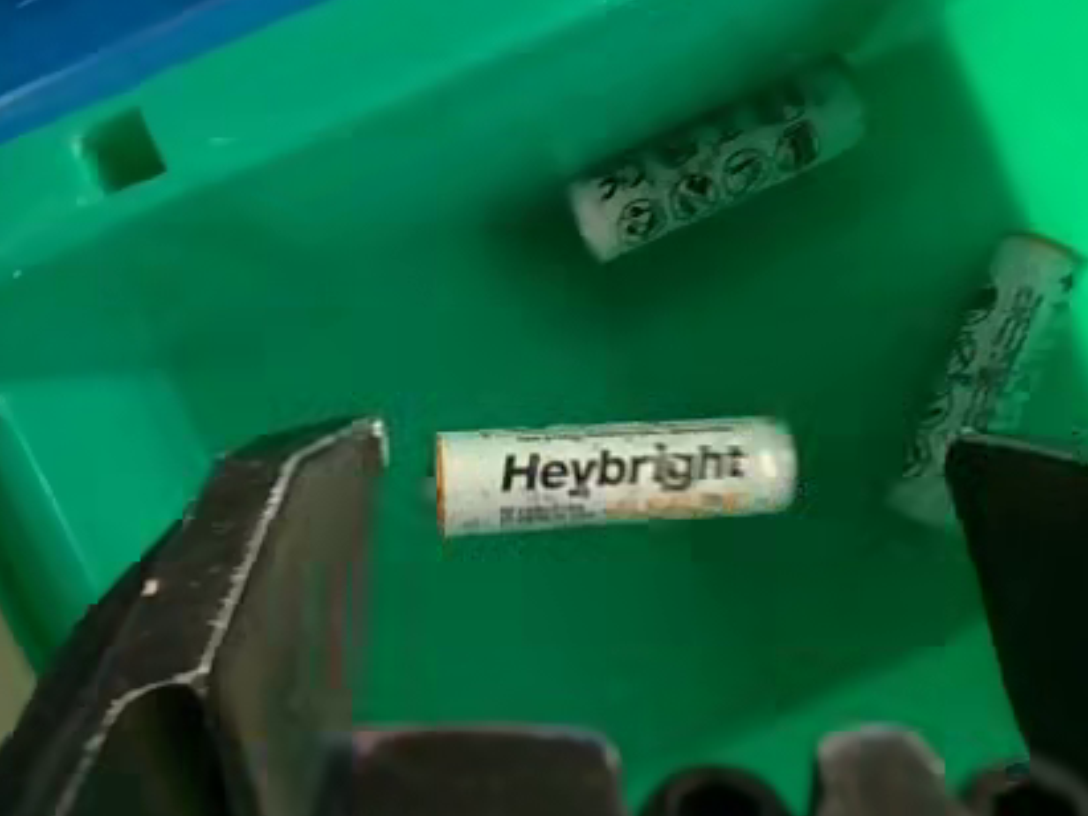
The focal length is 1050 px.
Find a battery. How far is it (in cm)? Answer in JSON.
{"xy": [567, 475], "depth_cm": 14.0}
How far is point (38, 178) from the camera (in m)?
0.088
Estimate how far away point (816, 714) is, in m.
0.169
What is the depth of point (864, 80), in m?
0.168
